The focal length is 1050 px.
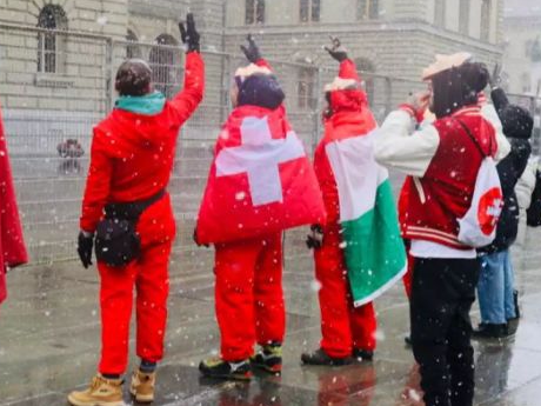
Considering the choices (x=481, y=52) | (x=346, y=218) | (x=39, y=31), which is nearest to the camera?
(x=346, y=218)

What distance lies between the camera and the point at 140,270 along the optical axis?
564 centimetres

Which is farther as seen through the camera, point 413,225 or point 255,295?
point 255,295

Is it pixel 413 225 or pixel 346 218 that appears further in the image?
pixel 346 218

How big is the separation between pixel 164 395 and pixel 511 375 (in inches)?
88.3

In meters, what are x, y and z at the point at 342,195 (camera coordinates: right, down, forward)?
(0.46, -0.04, 6.74)

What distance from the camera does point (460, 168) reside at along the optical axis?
4.76 meters

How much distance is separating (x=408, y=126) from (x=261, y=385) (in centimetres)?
204

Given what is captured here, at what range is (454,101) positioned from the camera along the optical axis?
490 centimetres

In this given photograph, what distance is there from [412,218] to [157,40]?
40.4m

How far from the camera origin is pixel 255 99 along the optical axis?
6.23 meters

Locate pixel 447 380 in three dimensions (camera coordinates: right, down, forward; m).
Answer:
(0.81, 0.82, 4.86)

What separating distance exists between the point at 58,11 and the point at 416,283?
2989cm

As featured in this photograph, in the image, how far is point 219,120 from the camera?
12771 millimetres

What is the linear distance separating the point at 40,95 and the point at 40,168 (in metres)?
0.84

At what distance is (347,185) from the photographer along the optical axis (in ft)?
22.0

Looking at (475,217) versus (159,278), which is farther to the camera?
(159,278)

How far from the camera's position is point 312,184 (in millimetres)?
6437

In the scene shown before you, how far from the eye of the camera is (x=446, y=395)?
484cm

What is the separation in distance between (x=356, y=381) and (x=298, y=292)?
129 inches

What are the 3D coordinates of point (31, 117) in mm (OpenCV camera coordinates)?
(-2316, -832, 10038)

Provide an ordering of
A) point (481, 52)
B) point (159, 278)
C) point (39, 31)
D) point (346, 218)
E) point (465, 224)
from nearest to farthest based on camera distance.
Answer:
point (465, 224)
point (159, 278)
point (346, 218)
point (39, 31)
point (481, 52)

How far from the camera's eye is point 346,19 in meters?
48.0
